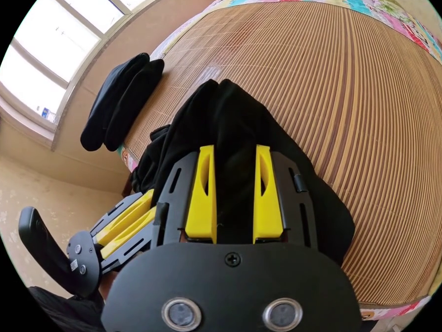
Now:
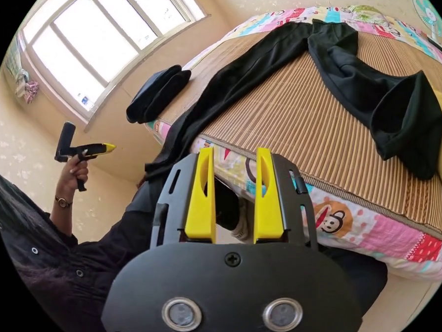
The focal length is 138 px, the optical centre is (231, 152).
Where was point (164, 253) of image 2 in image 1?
on the gripper
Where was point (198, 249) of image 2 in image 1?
on the gripper
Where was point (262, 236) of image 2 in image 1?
on the gripper
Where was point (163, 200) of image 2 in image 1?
on the gripper
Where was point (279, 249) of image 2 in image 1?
on the gripper
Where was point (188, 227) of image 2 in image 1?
on the gripper
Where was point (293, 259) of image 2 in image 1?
on the gripper
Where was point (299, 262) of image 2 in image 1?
on the gripper
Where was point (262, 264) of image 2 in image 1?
on the gripper
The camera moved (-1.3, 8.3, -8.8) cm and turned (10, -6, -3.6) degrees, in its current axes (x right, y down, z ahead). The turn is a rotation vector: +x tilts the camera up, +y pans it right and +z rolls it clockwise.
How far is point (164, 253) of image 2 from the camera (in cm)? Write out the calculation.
Same point in image 1: it moves with the camera, so can't triangulate
Estimated depth ≈ 4.3 cm
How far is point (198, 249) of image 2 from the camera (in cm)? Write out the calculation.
Same point in image 1: it moves with the camera, so can't triangulate
Estimated depth ≈ 4.6 cm
